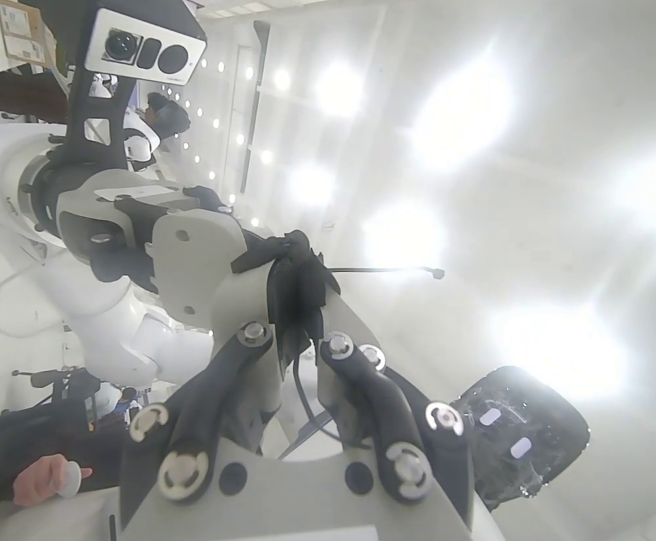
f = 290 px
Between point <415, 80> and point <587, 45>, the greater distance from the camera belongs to point <415, 80>.
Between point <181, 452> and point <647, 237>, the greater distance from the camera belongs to point <647, 237>.
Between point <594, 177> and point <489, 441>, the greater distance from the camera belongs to point <594, 177>.
